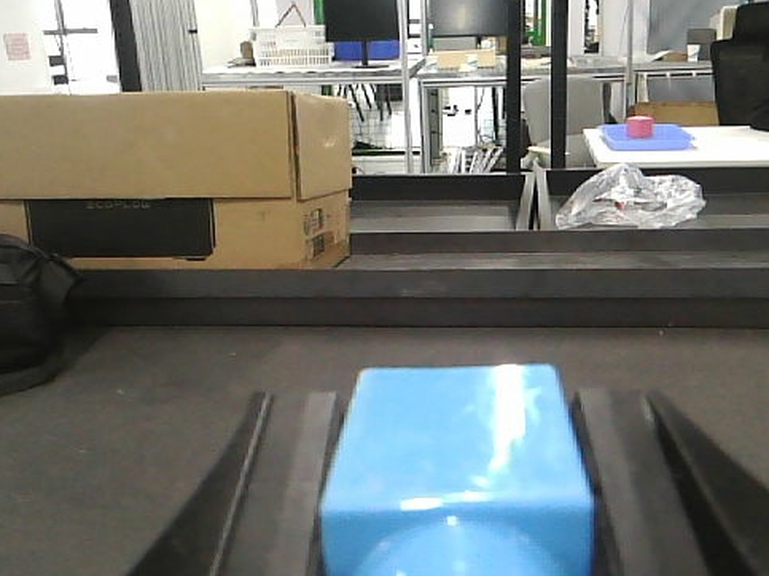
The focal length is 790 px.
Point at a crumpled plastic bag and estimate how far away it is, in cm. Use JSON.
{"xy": [629, 198], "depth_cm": 159.1}
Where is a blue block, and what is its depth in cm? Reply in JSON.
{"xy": [456, 494], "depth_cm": 8.1}
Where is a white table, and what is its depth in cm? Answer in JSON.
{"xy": [737, 147], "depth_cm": 206.9}
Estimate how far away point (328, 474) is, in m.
0.086
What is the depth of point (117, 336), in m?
0.971
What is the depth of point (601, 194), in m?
1.622
